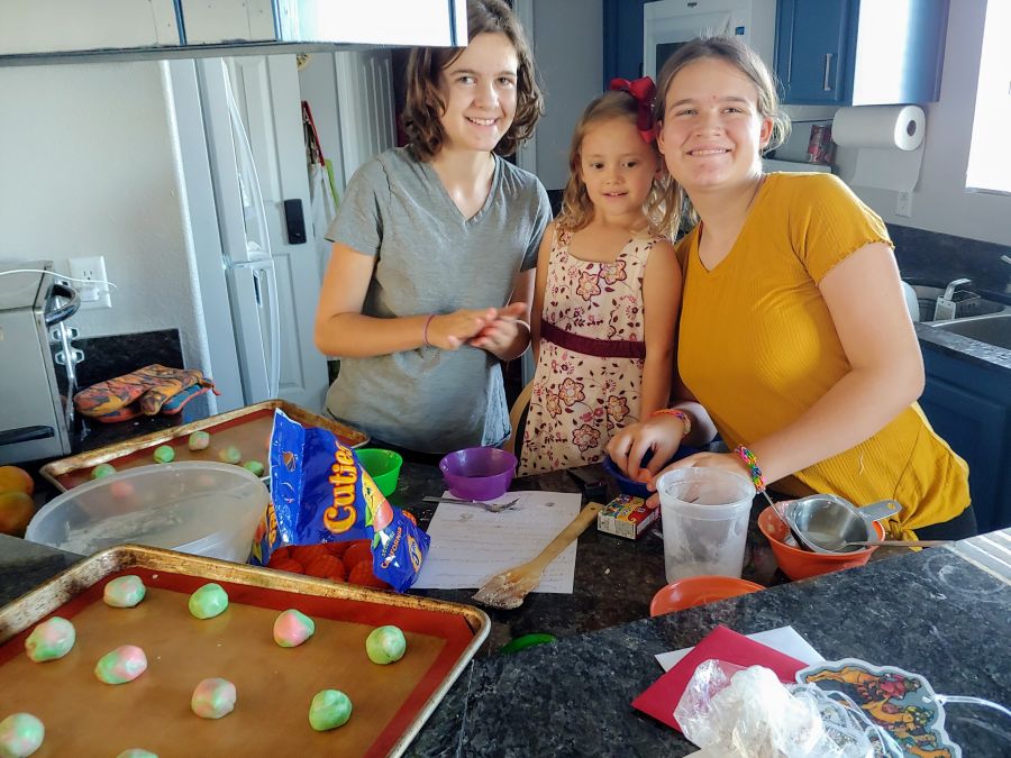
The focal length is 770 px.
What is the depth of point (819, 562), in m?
0.931
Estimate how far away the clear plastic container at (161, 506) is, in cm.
108.4
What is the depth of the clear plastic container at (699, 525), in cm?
95.8
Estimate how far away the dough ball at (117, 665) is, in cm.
65.5
